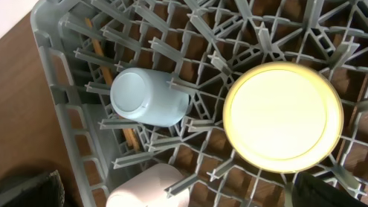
Q: how far is the bowl seen at (284, 116) off the gripper centerline, left or right?
A: Just about 9.7 cm right.
Q: would 5.3 cm of forward travel leave the gripper short of the bowl seen at (284, 116)
True or false?
A: True
